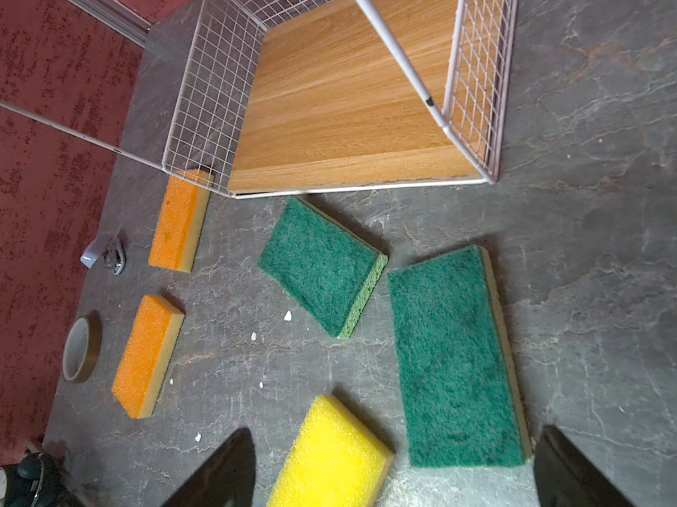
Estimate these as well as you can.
Q: Going straight to the dark green sponge located at x=457, y=373 from the yellow sponge located at x=330, y=482, does the wrist move toward the image's left or right side?
Options: left | right
A: right
Q: If a flashlight at the orange sponge located at x=185, y=203 were aimed straight at the dark green sponge located at x=457, y=373, which way across the photo would its beam point, right or left?
Options: right | left
A: right
Q: Ranked by vertical place in the image, with rank 1 nearest the top edge, which of the orange sponge located at x=185, y=203 or the dark green sponge located at x=457, y=373 has the higher-numbered rank?
Options: the dark green sponge | the orange sponge
A: the dark green sponge
Q: In a depth map from this camera where larger values mean farther, would the dark green sponge located at x=457, y=373 have a smaller value than the orange sponge located at x=185, y=203?
Options: no | yes
A: yes
Q: In a copy of this image mirrored top-to-bottom, is the yellow sponge located at x=330, y=482 to the left or right of the orange sponge located at x=185, y=203?
Options: left | right
A: right
